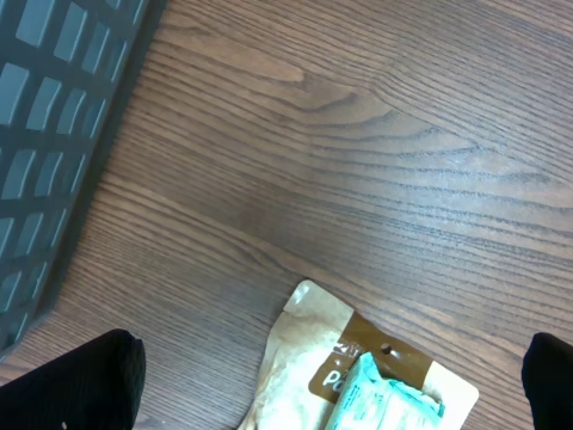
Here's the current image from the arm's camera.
Operator check: the teal packet near (x=382, y=405) left or right of TCP?

Right

Up or down, and how much, to bring the fingers in line with the teal packet near (x=382, y=405) in the wrist camera picture in centimetres?

14.6 centimeters down

Give the depth of the beige pouch relative to the camera. Use centimetres.

Approximately 26.4 centimeters

From the fingertips, how far forward (along the gripper axis) is the teal packet near (x=382, y=405) in centimetres?

Approximately 9.9 centimeters

